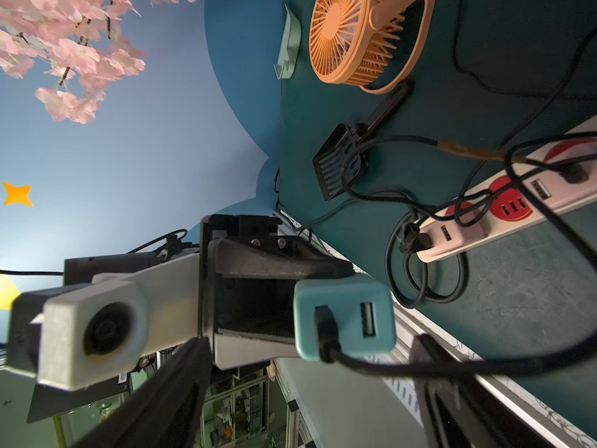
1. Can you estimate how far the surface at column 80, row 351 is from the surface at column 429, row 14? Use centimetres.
40.8 centimeters.
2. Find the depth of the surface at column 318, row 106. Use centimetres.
53.5 centimeters.
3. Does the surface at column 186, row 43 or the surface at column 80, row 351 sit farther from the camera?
The surface at column 186, row 43.
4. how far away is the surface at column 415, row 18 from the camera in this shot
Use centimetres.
30.0 centimeters.
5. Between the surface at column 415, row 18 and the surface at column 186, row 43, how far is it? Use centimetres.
61.5 centimeters.
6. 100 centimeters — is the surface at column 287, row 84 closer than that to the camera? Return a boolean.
True
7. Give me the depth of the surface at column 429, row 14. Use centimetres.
28.3 centimeters.
